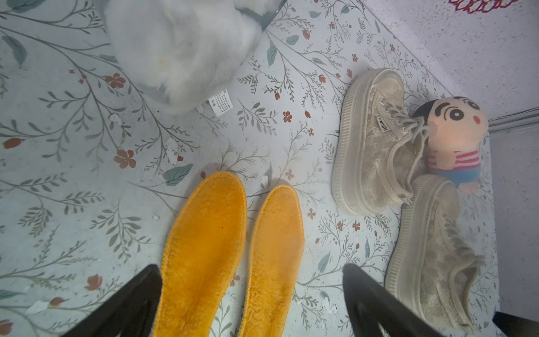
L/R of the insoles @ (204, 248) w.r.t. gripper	left
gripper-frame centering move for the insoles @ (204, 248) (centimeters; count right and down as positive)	(-5.1, 6.4)
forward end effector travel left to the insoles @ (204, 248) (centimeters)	7.1
